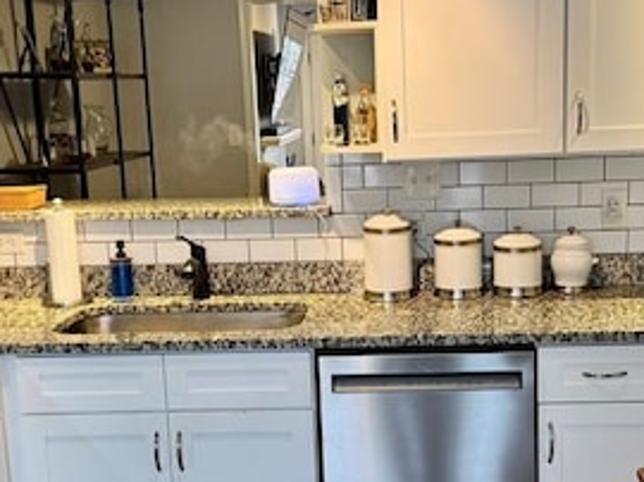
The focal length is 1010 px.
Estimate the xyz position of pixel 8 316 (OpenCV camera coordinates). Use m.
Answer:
(-0.99, 0.24, 3.26)

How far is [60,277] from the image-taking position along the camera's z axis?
3331mm

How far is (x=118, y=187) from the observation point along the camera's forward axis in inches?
223

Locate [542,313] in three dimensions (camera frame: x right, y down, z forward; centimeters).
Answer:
(65, 22, 294)

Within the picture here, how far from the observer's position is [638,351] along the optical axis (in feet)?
9.01

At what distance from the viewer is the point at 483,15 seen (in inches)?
118

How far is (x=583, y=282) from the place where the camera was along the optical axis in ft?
10.5

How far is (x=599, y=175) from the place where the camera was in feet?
10.8

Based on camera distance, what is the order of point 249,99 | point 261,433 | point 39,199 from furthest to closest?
point 249,99 → point 39,199 → point 261,433

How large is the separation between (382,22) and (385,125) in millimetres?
298

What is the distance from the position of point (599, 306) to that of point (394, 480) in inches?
32.2

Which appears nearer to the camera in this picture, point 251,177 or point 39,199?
point 39,199

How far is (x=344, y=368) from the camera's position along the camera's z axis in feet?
9.22

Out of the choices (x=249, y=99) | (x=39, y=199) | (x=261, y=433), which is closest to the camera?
(x=261, y=433)

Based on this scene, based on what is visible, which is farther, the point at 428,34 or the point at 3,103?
the point at 3,103

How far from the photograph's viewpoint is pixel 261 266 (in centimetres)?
342

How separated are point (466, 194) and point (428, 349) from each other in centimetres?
75

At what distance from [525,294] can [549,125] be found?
1.77 feet

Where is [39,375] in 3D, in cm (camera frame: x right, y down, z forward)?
(-81, 39, 291)

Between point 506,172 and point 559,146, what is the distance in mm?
303

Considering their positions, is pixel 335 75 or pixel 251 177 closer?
pixel 335 75

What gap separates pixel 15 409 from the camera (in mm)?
2930

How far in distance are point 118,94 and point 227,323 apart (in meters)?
2.52
